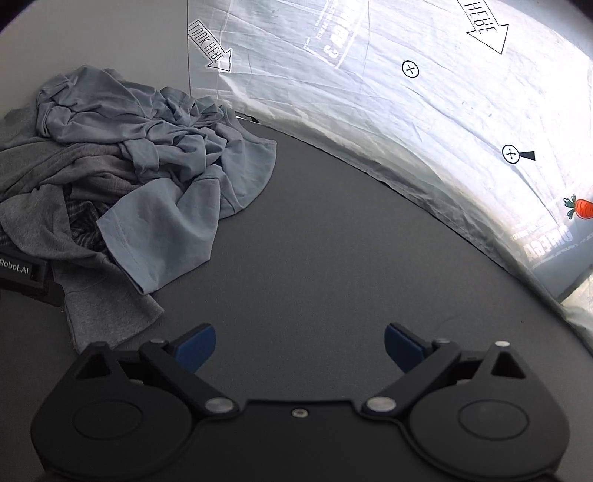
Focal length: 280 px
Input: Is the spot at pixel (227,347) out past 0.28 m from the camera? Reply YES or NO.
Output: NO.
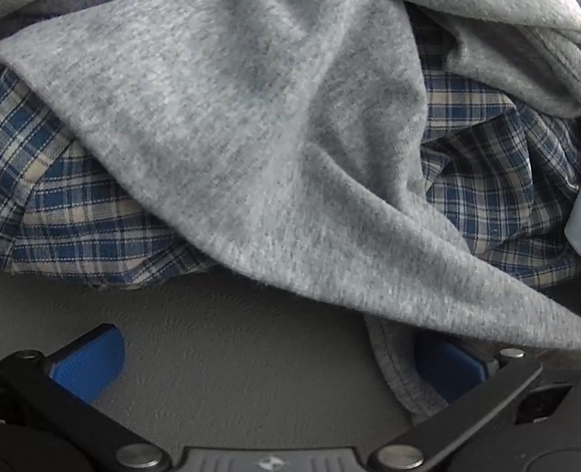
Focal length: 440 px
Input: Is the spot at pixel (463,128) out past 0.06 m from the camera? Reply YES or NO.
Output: YES.
